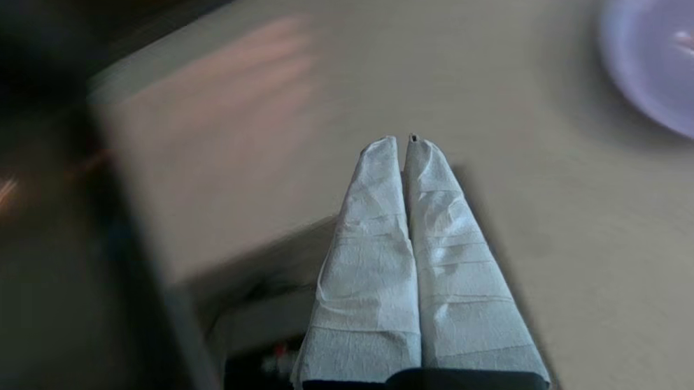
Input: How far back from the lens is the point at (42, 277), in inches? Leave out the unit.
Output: 19.8
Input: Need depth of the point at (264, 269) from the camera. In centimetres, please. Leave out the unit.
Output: 45.8
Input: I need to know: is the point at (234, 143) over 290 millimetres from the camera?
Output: yes
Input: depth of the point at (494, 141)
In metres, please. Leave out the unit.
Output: 0.431
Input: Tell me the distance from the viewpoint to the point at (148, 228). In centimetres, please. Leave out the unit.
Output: 48.6
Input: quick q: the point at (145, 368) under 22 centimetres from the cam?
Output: no
